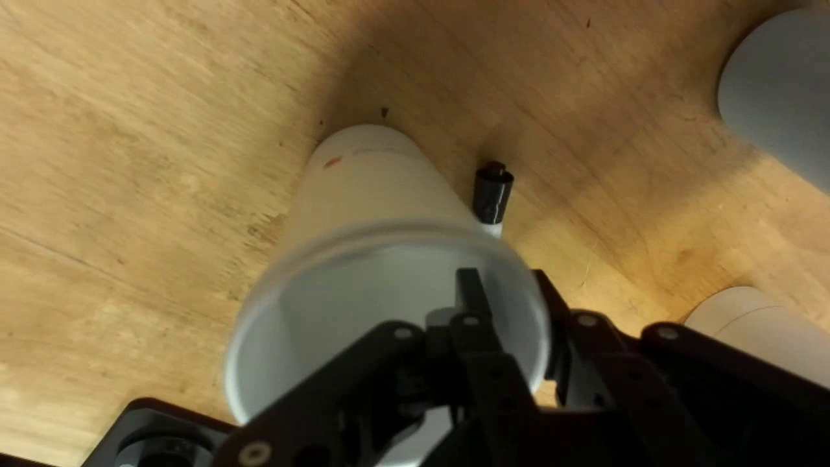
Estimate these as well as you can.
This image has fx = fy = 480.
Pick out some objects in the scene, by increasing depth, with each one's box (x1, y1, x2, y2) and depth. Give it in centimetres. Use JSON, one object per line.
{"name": "gray cup", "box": [718, 7, 830, 193], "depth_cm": 19.3}
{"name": "black marker", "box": [473, 162, 514, 237], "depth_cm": 21.7}

